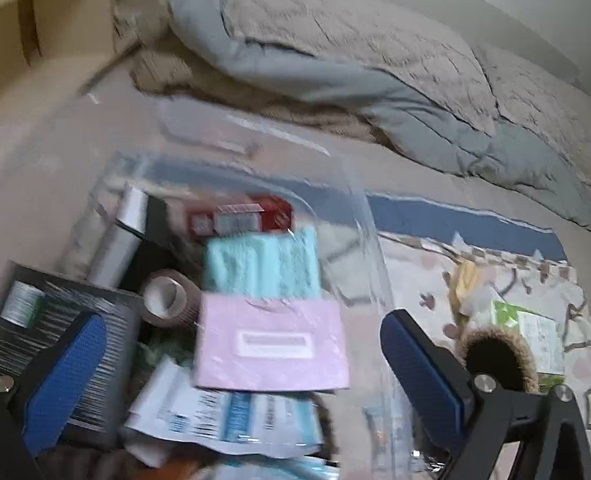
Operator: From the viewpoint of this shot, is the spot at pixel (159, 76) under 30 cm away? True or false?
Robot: False.
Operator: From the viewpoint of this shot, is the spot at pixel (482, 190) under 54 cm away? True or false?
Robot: False.
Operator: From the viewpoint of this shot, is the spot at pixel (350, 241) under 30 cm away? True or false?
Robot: False.
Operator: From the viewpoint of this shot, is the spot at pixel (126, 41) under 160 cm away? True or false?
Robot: True.
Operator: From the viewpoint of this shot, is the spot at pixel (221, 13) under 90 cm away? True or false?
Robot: True.
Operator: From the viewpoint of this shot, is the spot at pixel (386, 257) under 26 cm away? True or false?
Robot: False.
